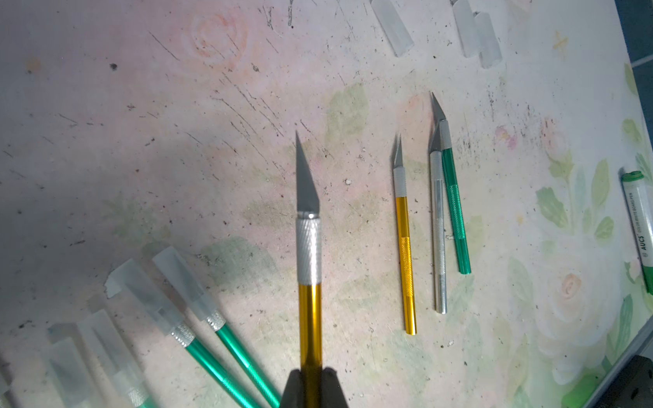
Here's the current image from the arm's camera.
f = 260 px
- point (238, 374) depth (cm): 14.2
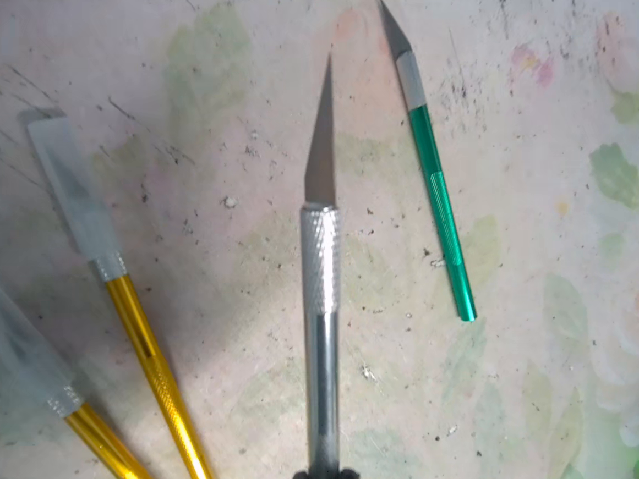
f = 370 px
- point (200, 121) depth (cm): 13.2
